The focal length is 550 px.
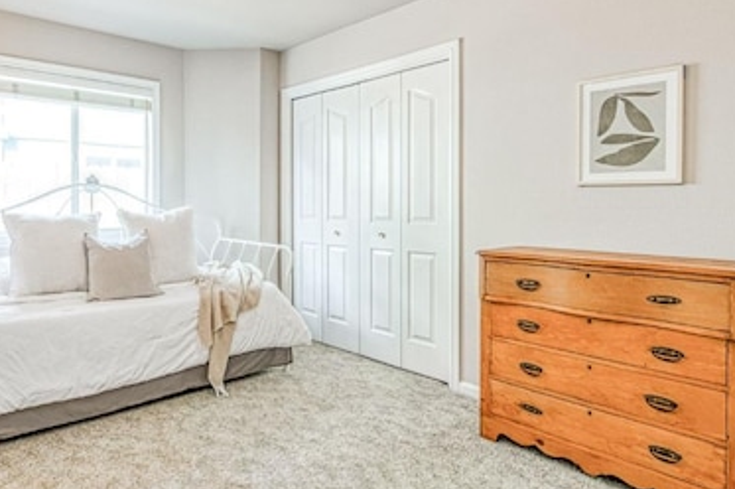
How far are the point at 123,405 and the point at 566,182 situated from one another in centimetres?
253

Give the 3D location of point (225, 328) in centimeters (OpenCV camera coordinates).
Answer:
(-84, 48, 318)

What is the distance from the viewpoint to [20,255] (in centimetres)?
286

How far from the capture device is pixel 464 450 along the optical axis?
8.83 feet

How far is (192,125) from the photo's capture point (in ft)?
14.5

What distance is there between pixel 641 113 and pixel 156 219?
9.07 ft

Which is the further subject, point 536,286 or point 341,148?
point 341,148

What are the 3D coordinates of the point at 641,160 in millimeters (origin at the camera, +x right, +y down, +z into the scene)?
(1182, -387, 2655)

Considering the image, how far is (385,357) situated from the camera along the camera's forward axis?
397cm

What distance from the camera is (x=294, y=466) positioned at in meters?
2.42

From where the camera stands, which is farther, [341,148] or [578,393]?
[341,148]

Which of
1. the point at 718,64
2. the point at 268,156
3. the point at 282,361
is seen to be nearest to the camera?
the point at 718,64

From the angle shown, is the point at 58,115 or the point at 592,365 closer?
the point at 592,365

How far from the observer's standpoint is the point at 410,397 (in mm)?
3337

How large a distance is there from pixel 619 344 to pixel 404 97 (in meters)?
1.97

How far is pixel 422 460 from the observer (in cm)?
256

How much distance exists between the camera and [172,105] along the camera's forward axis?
4.36 meters

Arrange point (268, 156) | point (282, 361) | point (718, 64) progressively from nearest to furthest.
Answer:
1. point (718, 64)
2. point (282, 361)
3. point (268, 156)

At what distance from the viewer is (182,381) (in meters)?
3.08

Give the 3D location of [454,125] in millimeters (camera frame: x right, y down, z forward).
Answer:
(487, -713, 3323)

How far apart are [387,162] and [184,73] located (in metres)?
2.01

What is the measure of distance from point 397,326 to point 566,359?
1.48m

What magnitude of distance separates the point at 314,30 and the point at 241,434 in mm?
2835
